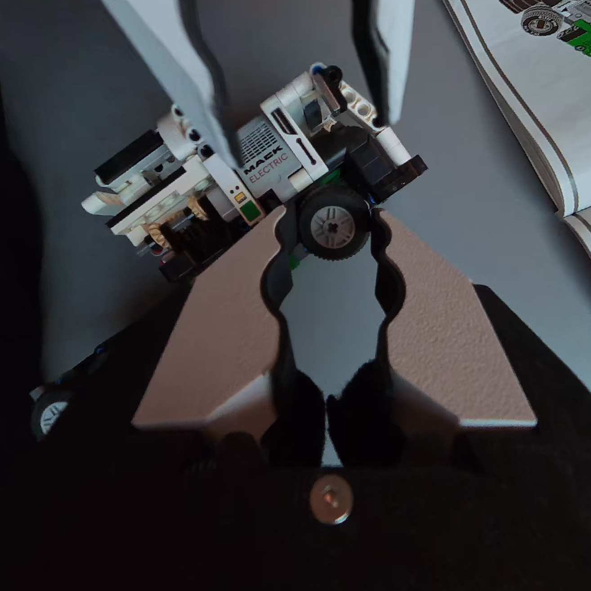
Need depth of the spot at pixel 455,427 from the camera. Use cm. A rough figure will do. approximately 6 cm
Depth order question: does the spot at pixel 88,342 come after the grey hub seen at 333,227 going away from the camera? yes
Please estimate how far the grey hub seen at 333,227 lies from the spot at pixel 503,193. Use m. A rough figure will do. approximately 0.12 m
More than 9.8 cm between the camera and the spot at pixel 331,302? yes
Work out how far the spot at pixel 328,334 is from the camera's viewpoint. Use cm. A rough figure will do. approximately 23 cm
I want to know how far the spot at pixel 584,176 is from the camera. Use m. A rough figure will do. approximately 0.16 m
